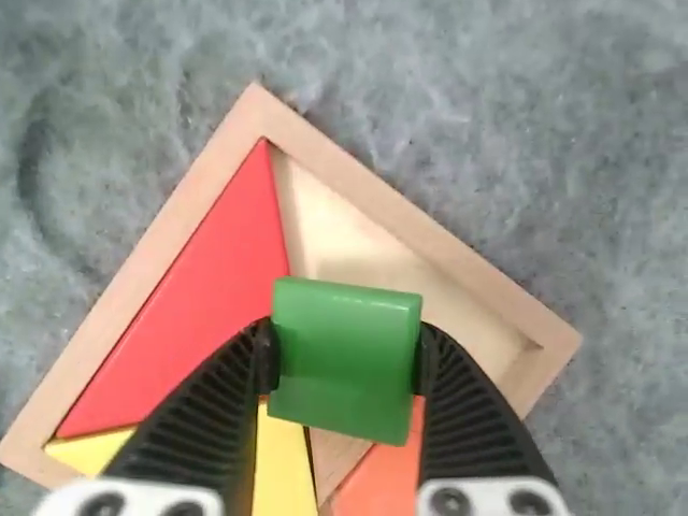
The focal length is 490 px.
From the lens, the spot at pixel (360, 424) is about 11.6cm away.
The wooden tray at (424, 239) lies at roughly 13.9cm from the camera.
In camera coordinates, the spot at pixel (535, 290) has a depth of 15.4cm.
